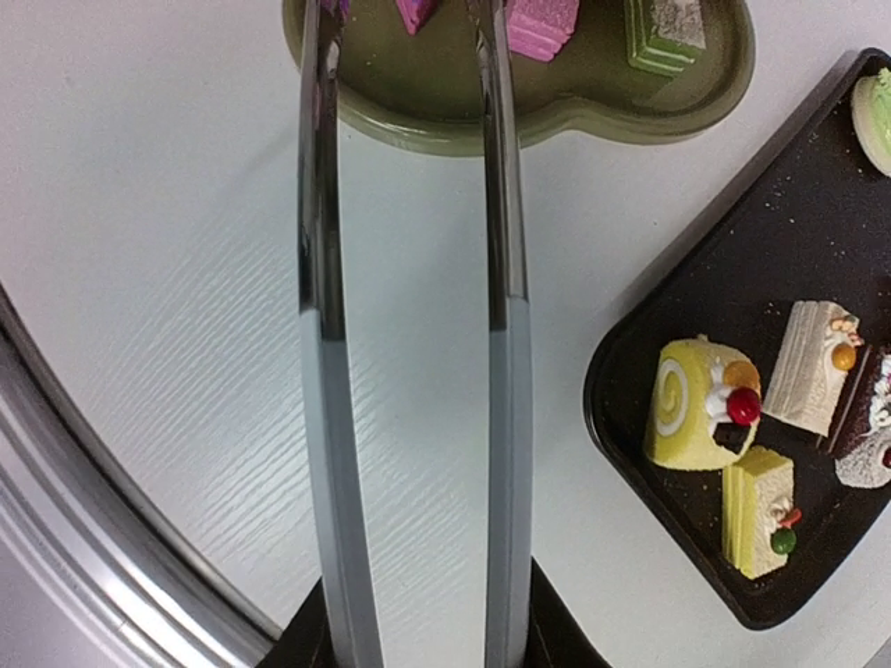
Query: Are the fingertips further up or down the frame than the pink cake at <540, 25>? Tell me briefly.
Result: In the frame, the fingertips appear further down.
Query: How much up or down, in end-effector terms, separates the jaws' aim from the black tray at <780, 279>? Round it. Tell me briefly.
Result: Should be 2cm up.
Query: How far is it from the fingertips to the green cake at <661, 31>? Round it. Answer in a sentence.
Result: The green cake at <661, 31> is 22cm away.
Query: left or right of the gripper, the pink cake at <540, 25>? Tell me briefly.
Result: From what I can see, right.
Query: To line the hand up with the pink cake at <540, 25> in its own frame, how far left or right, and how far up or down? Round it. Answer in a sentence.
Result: Aligning the claw with the pink cake at <540, 25> in gripper coordinates takes 5cm right and 13cm up.
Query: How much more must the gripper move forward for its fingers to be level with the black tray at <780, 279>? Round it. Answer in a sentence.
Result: The black tray at <780, 279> is 14cm ahead.
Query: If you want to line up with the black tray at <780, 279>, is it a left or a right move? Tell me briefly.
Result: Right!
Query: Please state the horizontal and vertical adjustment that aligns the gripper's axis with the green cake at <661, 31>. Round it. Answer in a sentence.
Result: It's 10cm right and 13cm up in the gripper's frame.
